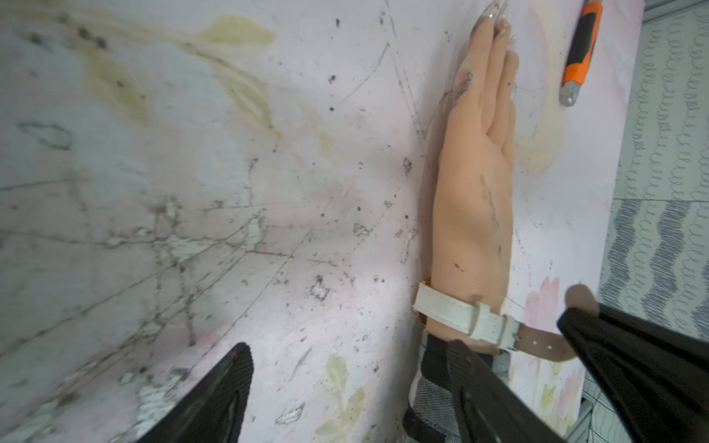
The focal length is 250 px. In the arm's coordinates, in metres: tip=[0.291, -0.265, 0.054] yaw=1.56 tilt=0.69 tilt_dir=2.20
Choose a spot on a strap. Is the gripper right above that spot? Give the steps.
Strap: pixel (469, 319)
Going straight down, the gripper lands at: (308, 315)
Offset right in the image ~ 0.075 m
Offset up in the image ~ -0.005 m
Image right, in the arm's axes = (cos(yaw), sin(yaw)) = (cos(1.56), sin(1.56)) = (0.011, 1.000)
Image up, in the arm's axes = (-sin(yaw), cos(yaw)) = (-1.000, 0.011)
Move = offset right * image right + offset up * image up = 0.075 * (0.011, 1.000) + (-0.005) * (-1.000, 0.011) = (0.006, 0.075) m
New position = tip + move = (0.291, -0.265) + (0.006, 0.075) = (0.297, -0.190) m
Distance to move = sqrt(0.006**2 + 0.075**2) = 0.075 m
Lined up (within 0.02 m)? 0.075 >= 0.02, so no
